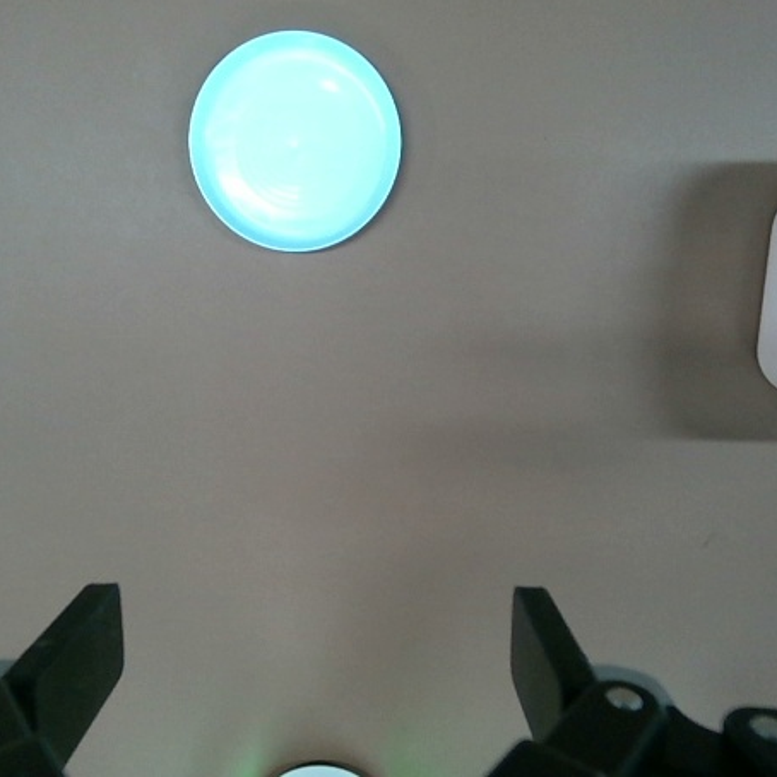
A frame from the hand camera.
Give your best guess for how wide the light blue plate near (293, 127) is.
Just about 18.6 centimeters.

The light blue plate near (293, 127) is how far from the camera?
I'd say 58.4 centimeters.

